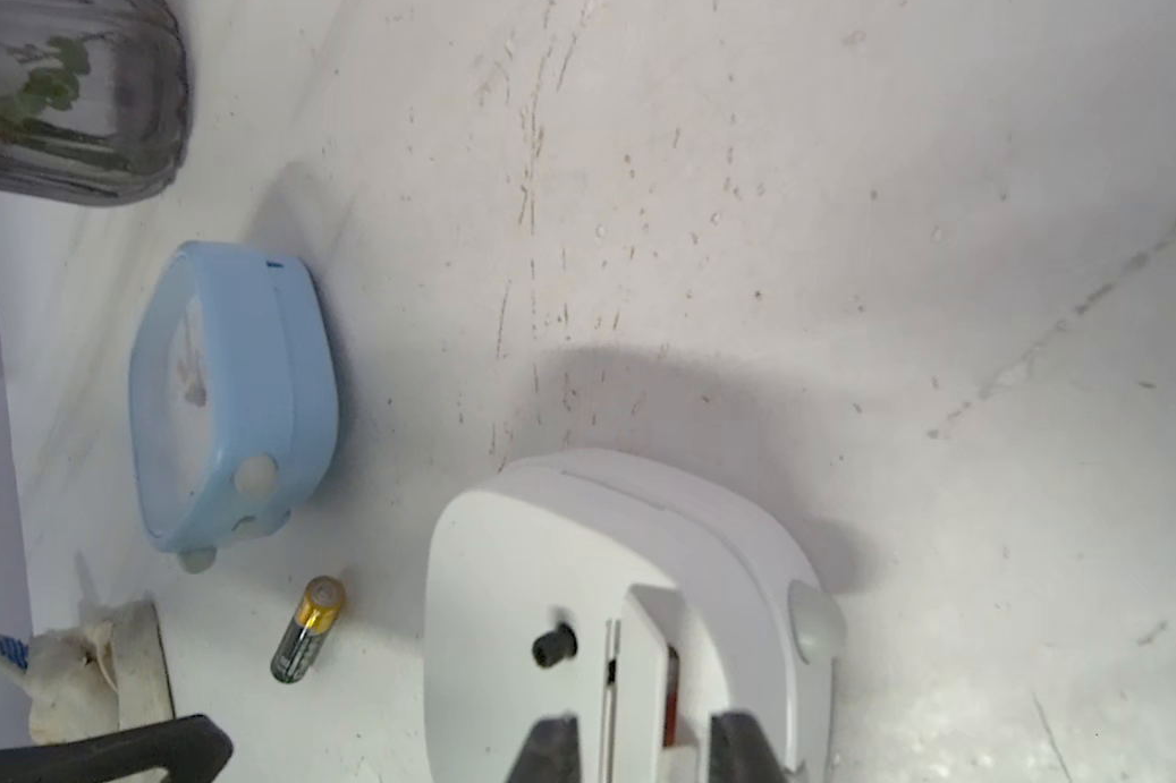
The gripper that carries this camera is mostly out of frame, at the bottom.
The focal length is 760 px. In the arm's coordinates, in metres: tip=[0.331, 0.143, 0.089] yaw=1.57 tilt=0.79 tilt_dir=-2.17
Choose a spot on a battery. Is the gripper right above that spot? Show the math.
Battery: at (327, 596)
Where the gripper would land: (878, 583)
Error right in the picture ≈ -0.205 m
Error up in the picture ≈ -0.053 m
Picture right, in the arm's axes = (cos(yaw), sin(yaw)) = (cos(1.57), sin(1.57)) = (0.001, 1.000)
Picture up, in the arm's axes = (-sin(yaw), cos(yaw)) = (-1.000, 0.001)
Move = error right × picture right + error up × picture up = -0.205 × (0.001, 1.000) + (-0.053) × (-1.000, 0.001) = (0.053, -0.205) m
Target = tip + move = (0.331, 0.143) + (0.053, -0.205) = (0.384, -0.062) m
Length of the move = √(0.053² + (-0.205)²) = 0.212 m
Lined up (within 0.02 m)? 0.212 ≥ 0.02, so no
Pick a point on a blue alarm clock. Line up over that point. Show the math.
Blue alarm clock: at (229, 364)
Where the gripper would land: (878, 583)
Error right in the picture ≈ -0.192 m
Error up in the picture ≈ 0.031 m
Picture right, in the arm's axes = (cos(yaw), sin(yaw)) = (cos(1.57), sin(1.57)) = (0.001, 1.000)
Picture up, in the arm's axes = (-sin(yaw), cos(yaw)) = (-1.000, 0.001)
Move = error right × picture right + error up × picture up = -0.192 × (0.001, 1.000) + 0.031 × (-1.000, 0.001) = (-0.031, -0.192) m
Target = tip + move = (0.331, 0.143) + (-0.031, -0.192) = (0.300, -0.049) m
Length of the move = √((-0.031)² + (-0.192)²) = 0.194 m
Lined up before moving (within 0.02 m)? 0.194 ≥ 0.02, so no
